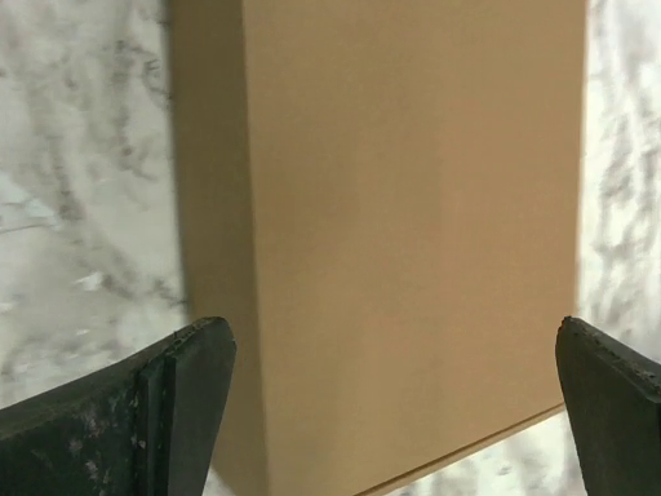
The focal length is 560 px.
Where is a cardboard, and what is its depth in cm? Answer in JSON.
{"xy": [376, 63], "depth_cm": 20.8}
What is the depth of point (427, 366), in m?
0.240
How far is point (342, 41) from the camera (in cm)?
19.8
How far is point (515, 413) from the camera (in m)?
0.283
